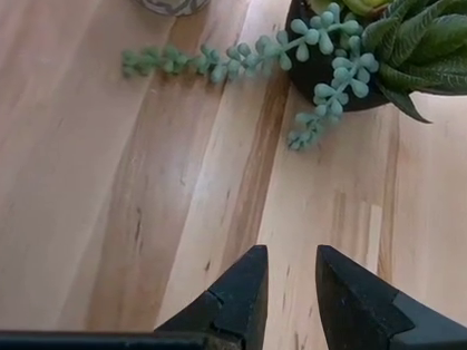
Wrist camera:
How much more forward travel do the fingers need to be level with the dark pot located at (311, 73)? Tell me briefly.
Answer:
Close to 0.144 m.
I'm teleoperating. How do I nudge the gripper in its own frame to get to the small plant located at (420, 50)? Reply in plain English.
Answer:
0.070 m to the right, 0.064 m up and 0.102 m forward to reach the small plant located at (420, 50).
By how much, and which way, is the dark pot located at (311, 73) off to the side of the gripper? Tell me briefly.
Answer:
0.020 m to the right or so.
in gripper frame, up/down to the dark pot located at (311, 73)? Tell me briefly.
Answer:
About 0.053 m up.
